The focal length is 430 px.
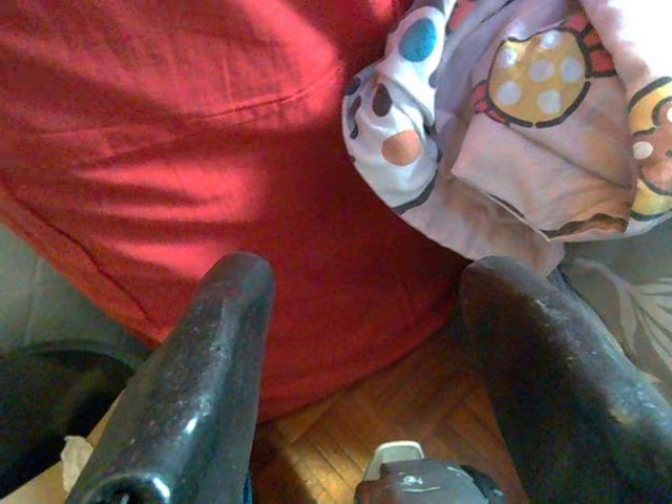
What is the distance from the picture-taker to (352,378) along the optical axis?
55.4 cm

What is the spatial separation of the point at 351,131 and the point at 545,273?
0.600 ft

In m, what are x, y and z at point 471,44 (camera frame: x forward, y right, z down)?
(0.294, 0.098, -0.147)

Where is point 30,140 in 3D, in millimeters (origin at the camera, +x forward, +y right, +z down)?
(199, -144, -53)

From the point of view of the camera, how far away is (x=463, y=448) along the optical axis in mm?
555

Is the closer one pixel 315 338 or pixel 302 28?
pixel 302 28

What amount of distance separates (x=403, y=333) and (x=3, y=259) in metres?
0.430

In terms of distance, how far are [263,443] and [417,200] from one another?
43.8cm

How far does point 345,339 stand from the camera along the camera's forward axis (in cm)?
49.7

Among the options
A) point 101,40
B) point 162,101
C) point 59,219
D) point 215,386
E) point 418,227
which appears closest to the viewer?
point 215,386

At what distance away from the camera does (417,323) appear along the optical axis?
1.768 ft

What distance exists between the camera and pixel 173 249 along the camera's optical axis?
0.299 meters

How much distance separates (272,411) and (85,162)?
41.8 centimetres

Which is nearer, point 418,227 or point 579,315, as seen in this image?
point 579,315

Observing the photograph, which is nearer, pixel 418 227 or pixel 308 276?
pixel 418 227

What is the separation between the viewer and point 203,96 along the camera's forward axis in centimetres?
22.1

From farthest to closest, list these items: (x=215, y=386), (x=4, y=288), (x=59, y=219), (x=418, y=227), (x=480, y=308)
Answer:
1. (x=4, y=288)
2. (x=418, y=227)
3. (x=59, y=219)
4. (x=480, y=308)
5. (x=215, y=386)

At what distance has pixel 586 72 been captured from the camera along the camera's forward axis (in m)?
0.238

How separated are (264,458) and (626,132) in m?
0.552

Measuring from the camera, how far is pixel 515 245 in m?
0.303

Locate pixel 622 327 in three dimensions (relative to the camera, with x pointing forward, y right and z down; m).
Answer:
(0.320, 0.224, 0.059)

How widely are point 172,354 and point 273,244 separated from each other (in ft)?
0.924

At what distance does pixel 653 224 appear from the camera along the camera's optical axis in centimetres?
21.1
